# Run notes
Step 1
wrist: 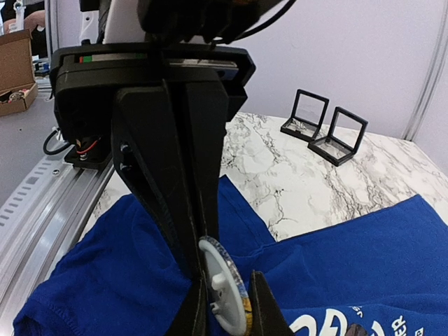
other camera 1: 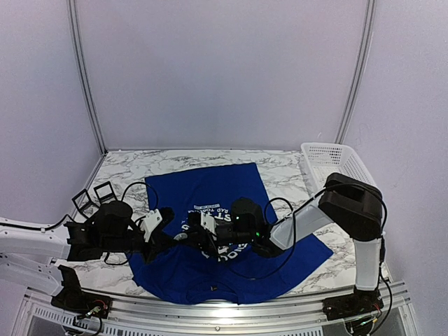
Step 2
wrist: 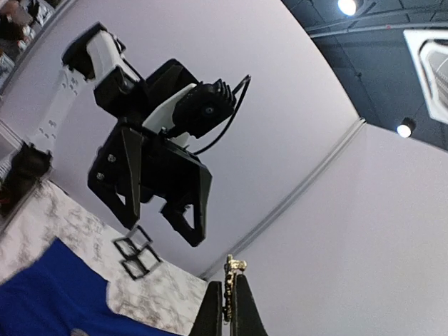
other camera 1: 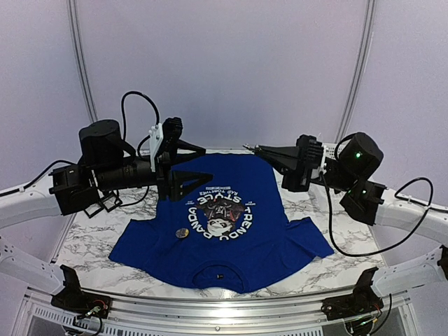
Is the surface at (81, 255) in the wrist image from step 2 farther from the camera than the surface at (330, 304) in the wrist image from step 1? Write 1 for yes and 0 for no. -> 1
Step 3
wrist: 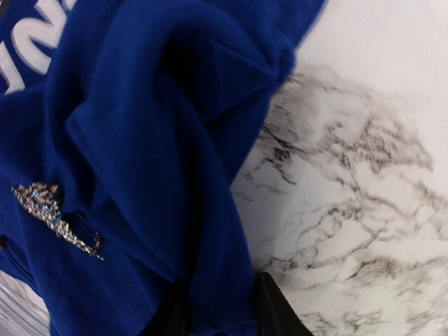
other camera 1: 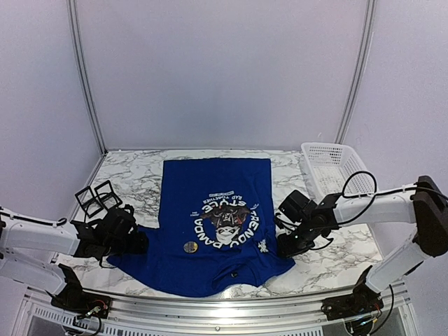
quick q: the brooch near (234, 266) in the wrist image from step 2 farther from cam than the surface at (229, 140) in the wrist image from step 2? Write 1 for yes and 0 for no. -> 0
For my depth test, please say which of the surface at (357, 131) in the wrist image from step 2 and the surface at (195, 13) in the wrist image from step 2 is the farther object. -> The surface at (357, 131) in the wrist image from step 2.
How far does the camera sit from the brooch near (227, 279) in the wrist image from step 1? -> 74 millimetres.
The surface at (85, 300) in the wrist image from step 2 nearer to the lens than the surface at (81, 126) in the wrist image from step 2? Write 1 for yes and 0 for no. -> 1
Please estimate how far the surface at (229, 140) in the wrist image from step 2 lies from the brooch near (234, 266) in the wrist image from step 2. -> 720 millimetres.
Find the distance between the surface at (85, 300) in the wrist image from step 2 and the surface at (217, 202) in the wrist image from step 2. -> 557 millimetres.
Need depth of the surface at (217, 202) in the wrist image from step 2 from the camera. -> 871 millimetres.
